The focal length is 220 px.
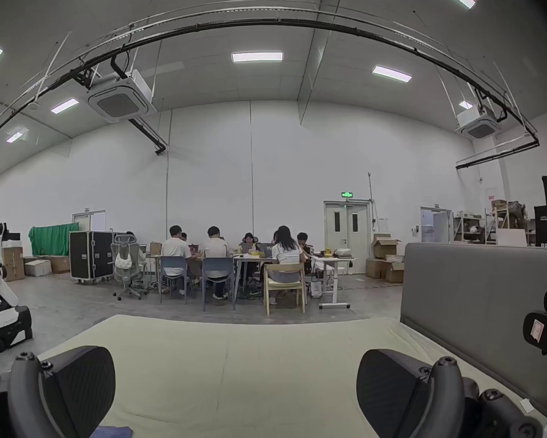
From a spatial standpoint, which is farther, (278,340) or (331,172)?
(331,172)

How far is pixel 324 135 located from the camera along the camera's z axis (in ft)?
21.890

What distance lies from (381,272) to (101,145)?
34.265ft

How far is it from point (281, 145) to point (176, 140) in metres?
3.376

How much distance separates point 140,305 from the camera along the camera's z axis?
282.5 centimetres

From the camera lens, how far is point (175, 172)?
622.3 centimetres

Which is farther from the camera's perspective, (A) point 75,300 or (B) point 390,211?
(B) point 390,211

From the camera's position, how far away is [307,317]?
277.3 centimetres

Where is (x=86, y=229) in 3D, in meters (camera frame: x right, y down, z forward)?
(-6.642, 0.164, 5.791)

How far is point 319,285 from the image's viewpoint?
3.907m

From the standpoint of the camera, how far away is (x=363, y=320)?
129.3 cm

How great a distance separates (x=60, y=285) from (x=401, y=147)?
36.957 ft

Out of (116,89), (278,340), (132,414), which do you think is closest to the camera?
(132,414)

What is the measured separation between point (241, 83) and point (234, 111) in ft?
3.473

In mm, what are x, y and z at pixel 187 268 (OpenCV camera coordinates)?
(-1465, 834, 3446)

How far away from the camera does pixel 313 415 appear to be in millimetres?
474

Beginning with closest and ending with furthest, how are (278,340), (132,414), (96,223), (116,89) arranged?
1. (132,414)
2. (278,340)
3. (116,89)
4. (96,223)

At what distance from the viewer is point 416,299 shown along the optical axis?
1.126 metres

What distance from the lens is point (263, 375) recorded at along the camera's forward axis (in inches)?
28.01

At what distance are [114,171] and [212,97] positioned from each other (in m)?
4.198

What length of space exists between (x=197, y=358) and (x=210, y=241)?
8.437ft

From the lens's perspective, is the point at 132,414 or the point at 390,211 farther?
the point at 390,211

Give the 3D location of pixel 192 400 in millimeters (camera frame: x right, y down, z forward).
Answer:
(-247, 598, 503)
